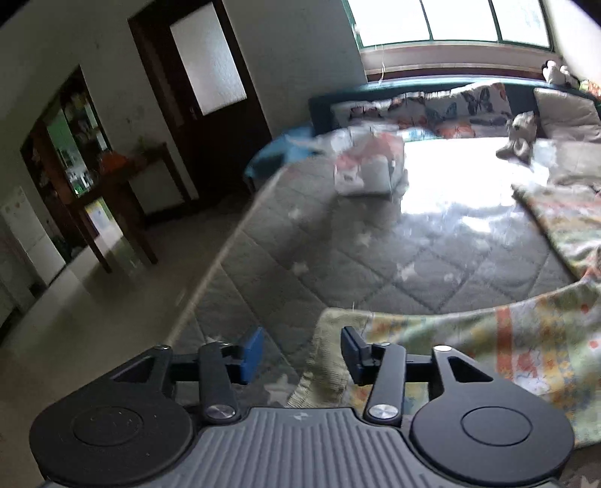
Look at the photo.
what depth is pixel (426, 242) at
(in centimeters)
It's about 26.0 cm away.

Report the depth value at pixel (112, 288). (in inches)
75.6 in.

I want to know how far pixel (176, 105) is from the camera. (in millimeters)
Somewhere near 2004 mm.

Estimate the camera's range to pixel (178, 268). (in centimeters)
I'd estimate 180.6 cm.

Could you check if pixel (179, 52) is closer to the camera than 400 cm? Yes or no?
yes

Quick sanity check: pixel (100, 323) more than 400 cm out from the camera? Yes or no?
no

